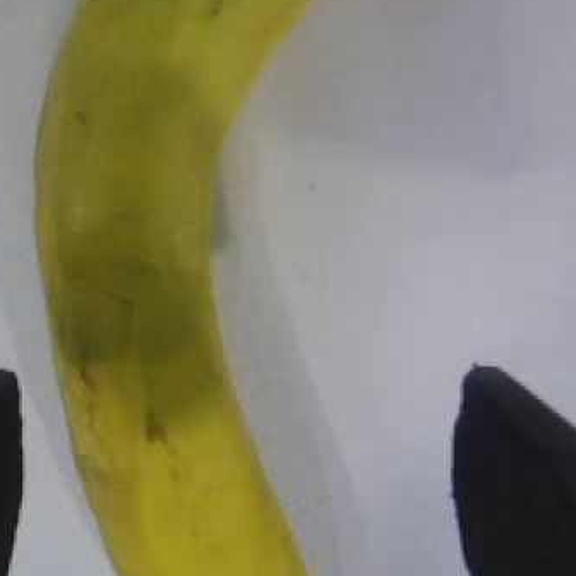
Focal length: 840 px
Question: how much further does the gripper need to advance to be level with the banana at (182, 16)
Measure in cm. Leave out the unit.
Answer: 3.9

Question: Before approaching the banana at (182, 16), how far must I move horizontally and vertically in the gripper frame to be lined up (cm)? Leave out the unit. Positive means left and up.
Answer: 0.9, 5.2

